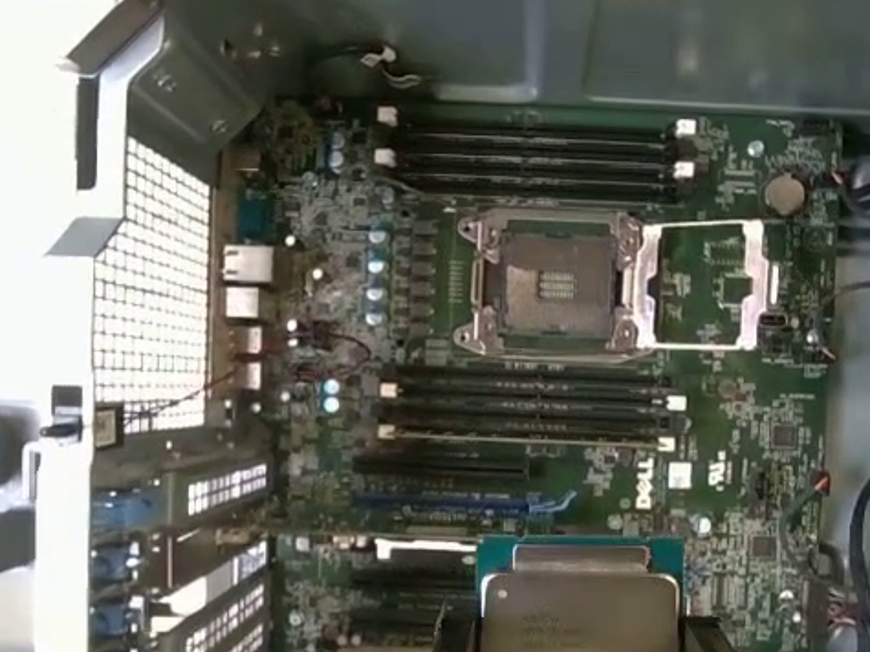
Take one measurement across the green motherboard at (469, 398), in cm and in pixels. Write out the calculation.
Real span ≈ 28.8 cm
Edges: (271, 398), (825, 398)
Span in the image = 825 - 271 = 554 px
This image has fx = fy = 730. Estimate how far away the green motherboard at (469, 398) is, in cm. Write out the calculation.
Distance from the camera = focal length × real span / span in the image = 730 × 28.8 / 554 = 37.9 cm
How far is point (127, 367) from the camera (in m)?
0.272
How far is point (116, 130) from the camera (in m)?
0.237
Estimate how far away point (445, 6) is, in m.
0.281
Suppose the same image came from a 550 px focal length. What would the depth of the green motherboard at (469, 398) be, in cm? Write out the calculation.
Distance from the camera = focal length × real span / span in the image = 550 × 28.8 / 554 = 28.6 cm
